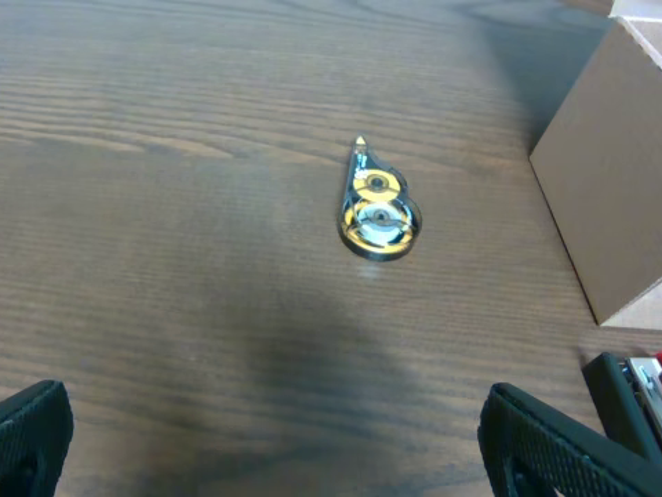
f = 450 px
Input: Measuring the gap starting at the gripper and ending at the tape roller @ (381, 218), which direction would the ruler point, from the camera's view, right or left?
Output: right
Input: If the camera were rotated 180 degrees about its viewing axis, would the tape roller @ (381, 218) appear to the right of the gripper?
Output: no
